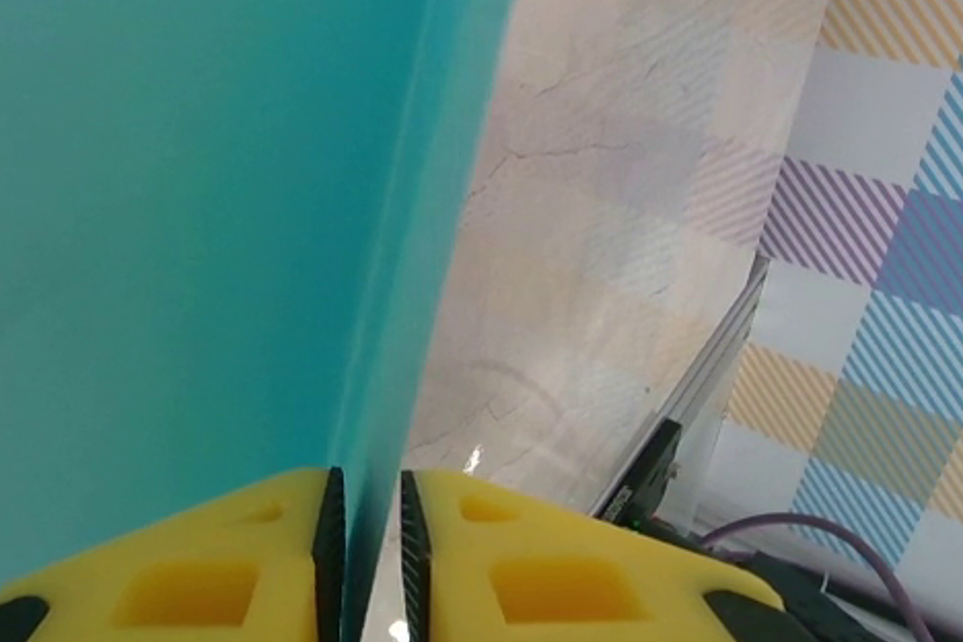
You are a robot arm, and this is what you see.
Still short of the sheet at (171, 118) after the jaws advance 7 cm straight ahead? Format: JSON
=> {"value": false}
